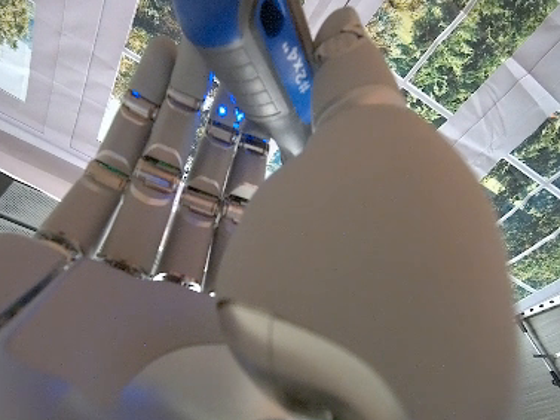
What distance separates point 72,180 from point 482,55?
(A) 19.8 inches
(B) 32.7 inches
(B) 32.7 inches
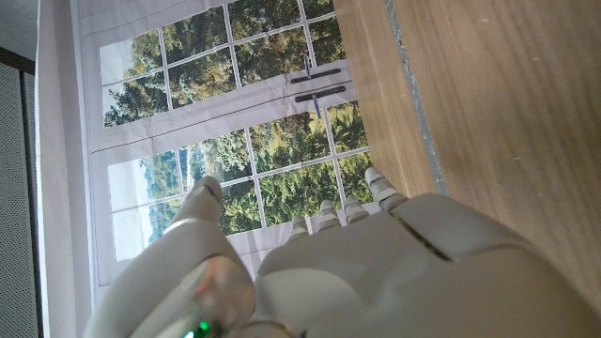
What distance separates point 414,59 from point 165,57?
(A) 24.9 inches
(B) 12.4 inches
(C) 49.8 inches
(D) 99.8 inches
(A) 24.9 inches
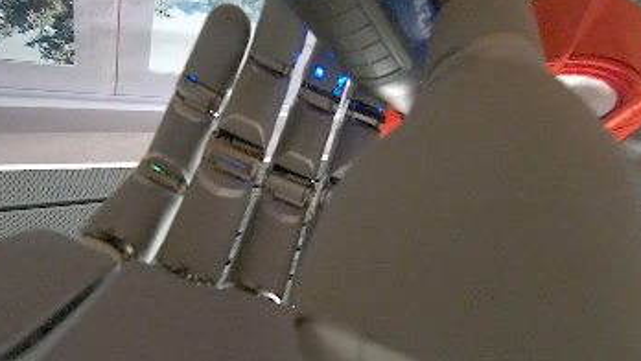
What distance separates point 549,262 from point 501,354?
0.5 inches
